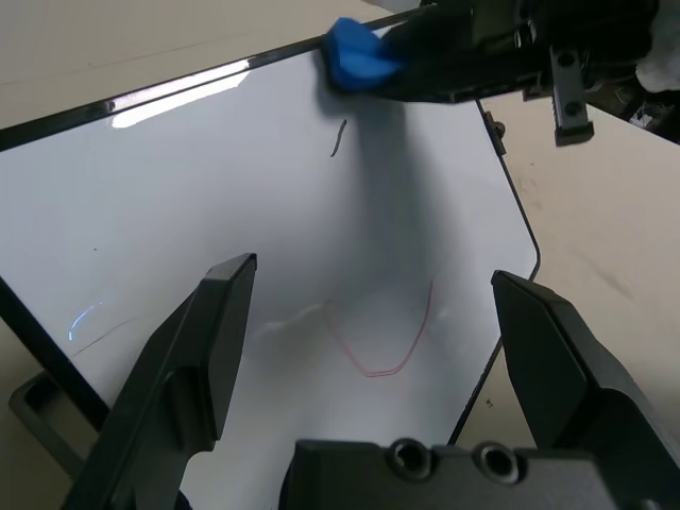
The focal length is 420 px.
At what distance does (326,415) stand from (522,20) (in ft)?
0.589

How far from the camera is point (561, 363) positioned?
0.087 metres

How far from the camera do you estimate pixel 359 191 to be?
187 millimetres

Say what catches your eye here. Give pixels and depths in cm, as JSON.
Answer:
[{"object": "short dark stroke", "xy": [338, 138], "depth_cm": 17.8}, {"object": "thin red curve", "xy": [381, 374], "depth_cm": 18.6}, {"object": "eraser", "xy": [356, 58], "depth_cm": 17.6}]

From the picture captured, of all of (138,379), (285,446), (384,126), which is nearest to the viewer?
(138,379)

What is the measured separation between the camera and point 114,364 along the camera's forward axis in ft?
0.359

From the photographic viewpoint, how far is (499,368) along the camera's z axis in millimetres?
252

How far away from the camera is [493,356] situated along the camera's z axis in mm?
255

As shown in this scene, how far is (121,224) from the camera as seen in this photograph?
0.114m

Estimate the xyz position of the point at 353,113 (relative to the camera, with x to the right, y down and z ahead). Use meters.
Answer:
(0.006, -0.064, 0.186)

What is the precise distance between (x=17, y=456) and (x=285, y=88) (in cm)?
17.5

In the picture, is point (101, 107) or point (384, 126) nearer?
point (101, 107)

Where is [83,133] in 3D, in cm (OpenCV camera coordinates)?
(-6.6, -3.2, 10.8)

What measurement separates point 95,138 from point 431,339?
171 mm

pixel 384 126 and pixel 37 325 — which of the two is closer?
pixel 37 325

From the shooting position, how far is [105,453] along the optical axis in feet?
0.200

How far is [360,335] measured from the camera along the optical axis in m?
0.180

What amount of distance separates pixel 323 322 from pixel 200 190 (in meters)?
0.069
